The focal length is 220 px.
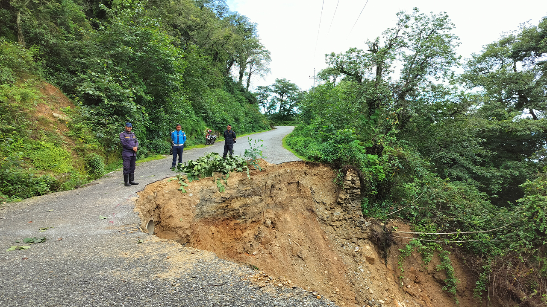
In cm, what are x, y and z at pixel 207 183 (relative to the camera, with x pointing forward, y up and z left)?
(620, -86, 187)

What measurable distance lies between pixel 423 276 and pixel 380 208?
2.42 meters

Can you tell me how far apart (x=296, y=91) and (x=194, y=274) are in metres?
47.0

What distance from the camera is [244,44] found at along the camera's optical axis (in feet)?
105

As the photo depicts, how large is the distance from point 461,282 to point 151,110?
15112 mm

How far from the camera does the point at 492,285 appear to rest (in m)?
6.19

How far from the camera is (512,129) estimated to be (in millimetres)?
11438

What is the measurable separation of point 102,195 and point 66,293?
3.86 meters

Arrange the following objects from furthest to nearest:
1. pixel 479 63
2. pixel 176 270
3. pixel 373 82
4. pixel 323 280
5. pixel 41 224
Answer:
pixel 479 63
pixel 373 82
pixel 323 280
pixel 41 224
pixel 176 270

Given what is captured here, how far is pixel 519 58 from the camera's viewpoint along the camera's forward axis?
46.6 feet

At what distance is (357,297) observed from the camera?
6066mm

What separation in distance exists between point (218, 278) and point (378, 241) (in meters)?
6.20

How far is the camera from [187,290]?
265 cm

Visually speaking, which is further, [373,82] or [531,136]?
[531,136]

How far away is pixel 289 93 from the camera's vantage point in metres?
47.1

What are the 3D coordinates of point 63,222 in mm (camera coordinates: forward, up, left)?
(4188, -1337, 4035)

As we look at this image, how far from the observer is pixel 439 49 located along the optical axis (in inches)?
353

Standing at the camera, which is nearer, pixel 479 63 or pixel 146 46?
pixel 146 46

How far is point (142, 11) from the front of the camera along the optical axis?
35.1ft

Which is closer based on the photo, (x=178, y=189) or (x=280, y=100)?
(x=178, y=189)

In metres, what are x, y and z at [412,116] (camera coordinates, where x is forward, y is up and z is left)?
(9.31, 1.58, -5.96)

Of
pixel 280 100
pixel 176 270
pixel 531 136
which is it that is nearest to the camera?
pixel 176 270

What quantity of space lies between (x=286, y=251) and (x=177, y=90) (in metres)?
11.0
